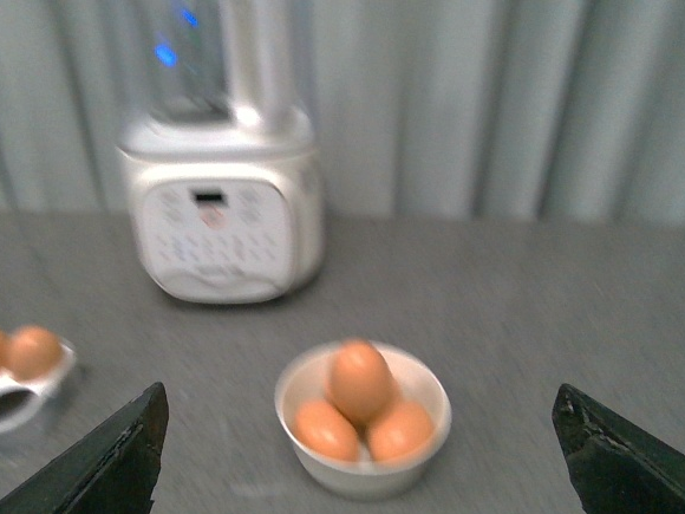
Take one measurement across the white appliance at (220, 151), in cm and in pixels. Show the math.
Actual size ≈ 18.4 cm
Edge pixels: (123, 168), (313, 135)
Size in pixels = √((313 - 123)² + (168 - 135)²) = 193 px
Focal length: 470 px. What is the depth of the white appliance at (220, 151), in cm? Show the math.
Distance from the camera = focal length × actual size / size in pixels = 470 × 18.4 / 193 = 44.8 cm
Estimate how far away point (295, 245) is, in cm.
46.3
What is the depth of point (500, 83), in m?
0.645
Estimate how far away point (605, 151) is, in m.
0.669
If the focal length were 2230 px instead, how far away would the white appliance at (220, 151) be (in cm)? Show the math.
Distance from the camera = focal length × actual size / size in pixels = 2230 × 18.4 / 193 = 212.6 cm
